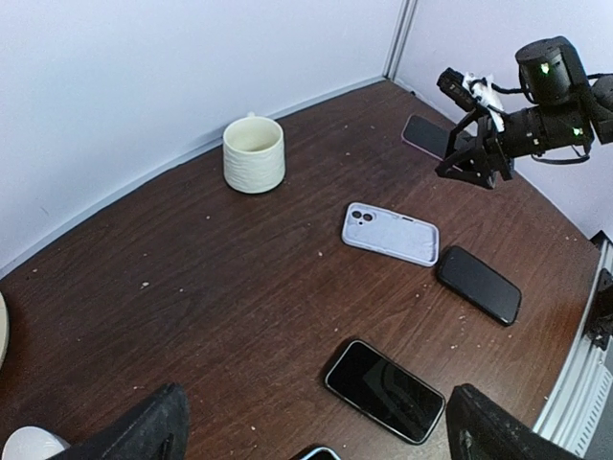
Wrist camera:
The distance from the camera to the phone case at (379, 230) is 49cm.
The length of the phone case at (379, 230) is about 15cm.
